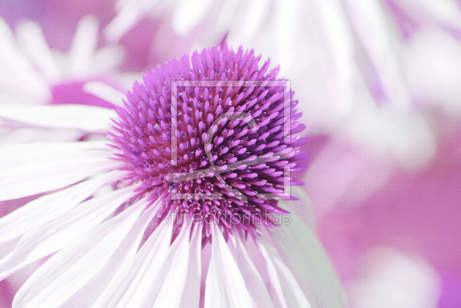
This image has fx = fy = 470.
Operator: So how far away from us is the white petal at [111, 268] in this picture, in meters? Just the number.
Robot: 0.082
